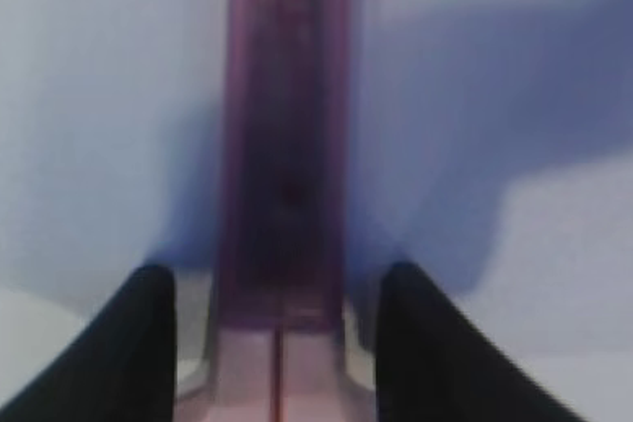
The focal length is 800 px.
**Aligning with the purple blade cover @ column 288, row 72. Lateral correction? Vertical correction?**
Correction is 1 mm right and 40 mm up.

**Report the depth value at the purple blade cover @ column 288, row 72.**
Somewhere near 103 mm.

